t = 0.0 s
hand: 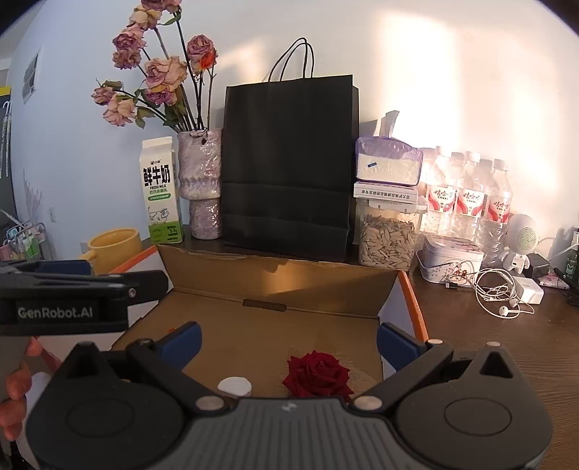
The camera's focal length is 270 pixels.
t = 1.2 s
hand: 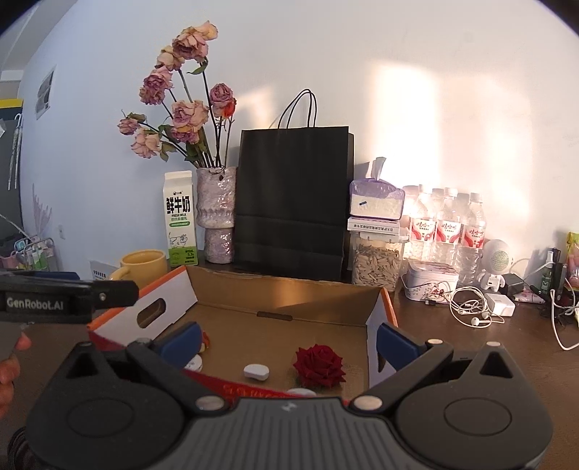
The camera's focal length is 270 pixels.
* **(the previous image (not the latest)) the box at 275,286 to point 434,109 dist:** 0.450 m
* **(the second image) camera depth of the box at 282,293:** 0.415 m
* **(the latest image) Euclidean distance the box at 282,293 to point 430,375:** 0.351 m
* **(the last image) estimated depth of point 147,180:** 0.833 m
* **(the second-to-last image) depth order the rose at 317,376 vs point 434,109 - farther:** Point 434,109
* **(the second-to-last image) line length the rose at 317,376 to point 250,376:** 0.075 m
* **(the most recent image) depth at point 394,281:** 0.520 m
